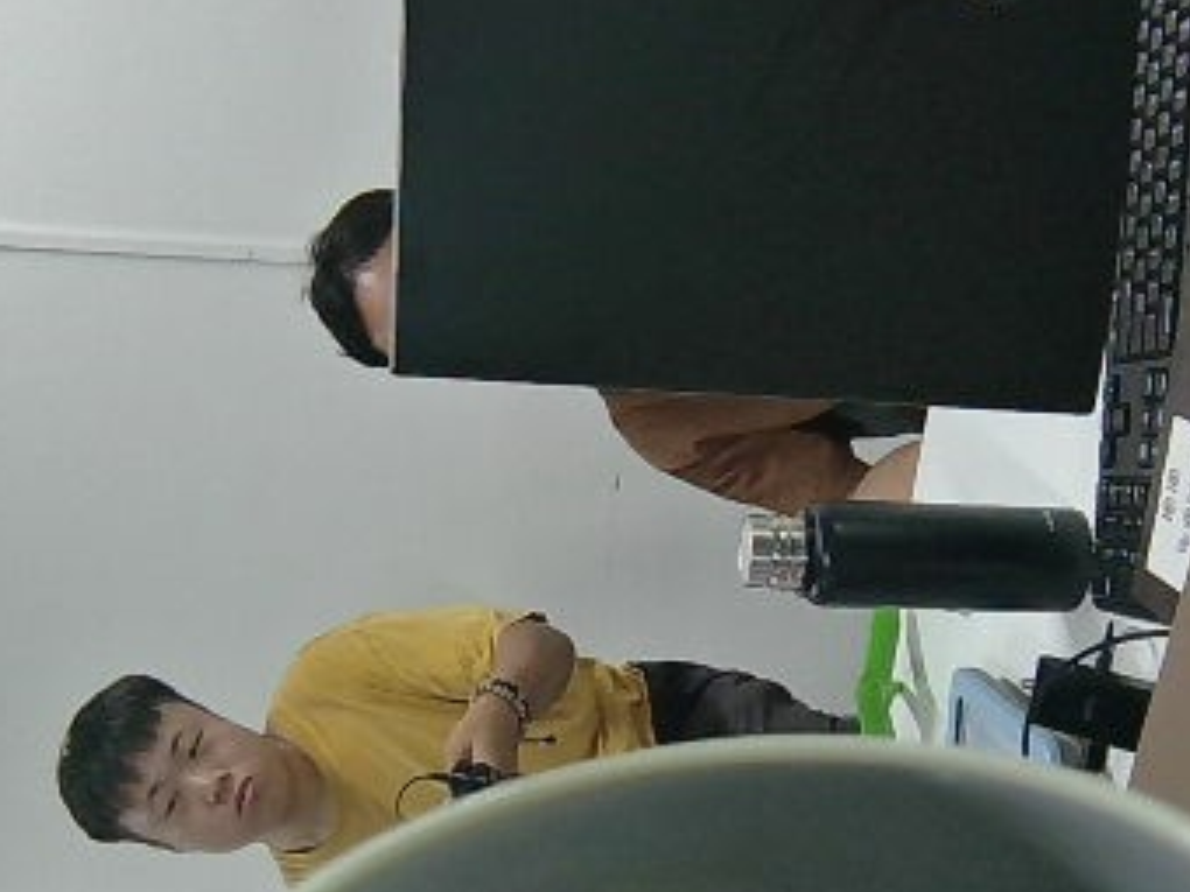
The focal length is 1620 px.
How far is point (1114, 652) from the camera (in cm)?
100.3
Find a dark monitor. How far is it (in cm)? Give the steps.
Pixel: (771, 68)
Edges: (403, 82), (1127, 105)
Apparent size = √((1127 − 403)² + (105 − 82)²) = 724 px
Physical size ≈ 31.3 cm
Depth = focal length × physical size / apparent size = 1620 × 31.3 / 724 = 70.0 cm
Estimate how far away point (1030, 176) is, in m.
0.70
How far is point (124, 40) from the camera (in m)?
2.35
